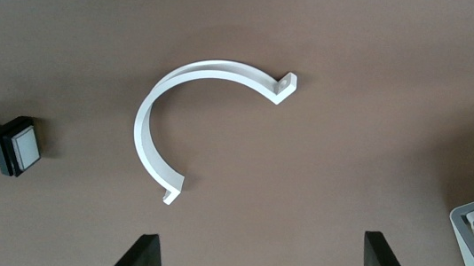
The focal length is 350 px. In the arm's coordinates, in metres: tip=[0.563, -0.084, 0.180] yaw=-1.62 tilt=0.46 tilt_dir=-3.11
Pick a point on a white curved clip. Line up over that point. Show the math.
White curved clip: at (246, 74)
Where the gripper would land: (266, 82)
Offset right in the image ≈ -0.017 m
Offset up in the image ≈ 0.007 m
Image right, in the arm's axes = (cos(yaw), sin(yaw)) = (cos(-1.62), sin(-1.62)) = (-0.049, -0.999)
Image up, in the arm's axes = (-sin(yaw), cos(yaw)) = (0.999, -0.049)
Move = offset right × image right + offset up × image up = -0.017 × (-0.049, -0.999) + 0.007 × (0.999, -0.049) = (0.008, 0.017) m
Target = tip + move = (0.563, -0.084) + (0.008, 0.017) = (0.571, -0.067) m
Distance to move = √(0.008² + 0.017²) = 0.019 m
Lined up before the move (within 0.02 m)? 0.019 < 0.02, so yes
